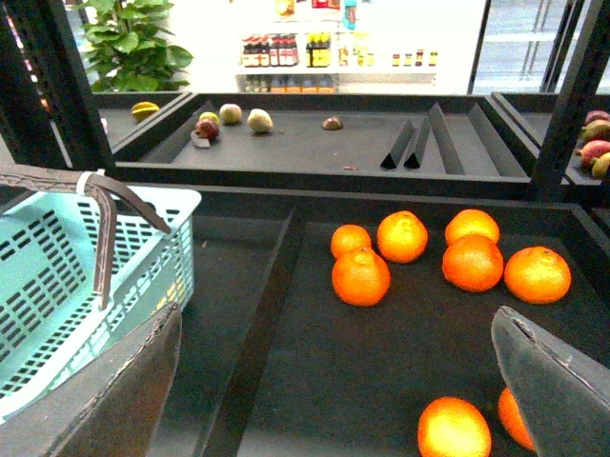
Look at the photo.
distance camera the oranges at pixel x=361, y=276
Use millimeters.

It's roughly 618 millimeters from the lens.

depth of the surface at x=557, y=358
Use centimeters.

It's roughly 7.8 centimeters from the lens.

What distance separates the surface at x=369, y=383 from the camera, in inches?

Somewhere near 21.2 inches.

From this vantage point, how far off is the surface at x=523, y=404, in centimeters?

Somewhere near 8.8 centimeters.

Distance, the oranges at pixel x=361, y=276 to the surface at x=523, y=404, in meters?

I get 0.532 meters.

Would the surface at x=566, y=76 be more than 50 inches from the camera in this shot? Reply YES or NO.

NO.

